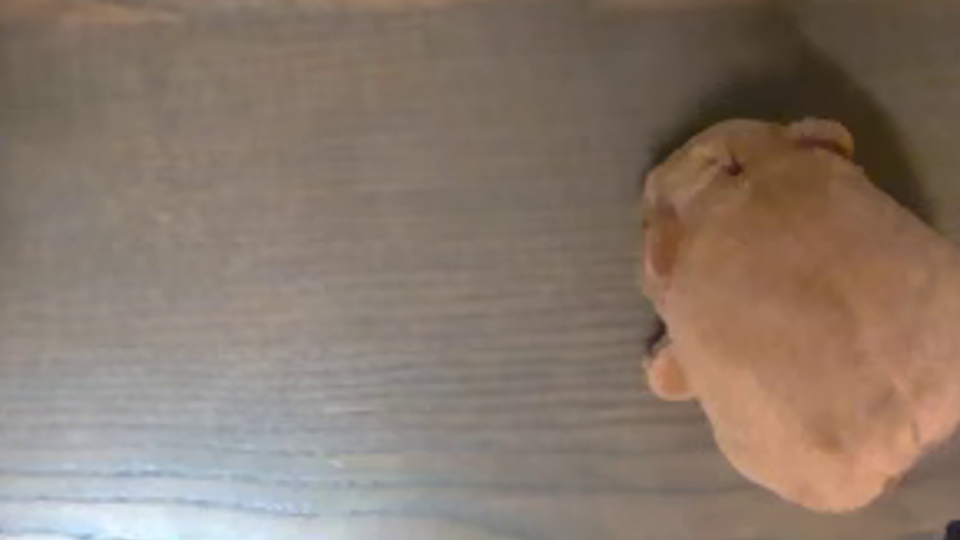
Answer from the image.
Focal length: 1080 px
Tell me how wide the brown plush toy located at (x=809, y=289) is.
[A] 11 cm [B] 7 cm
[A] 11 cm
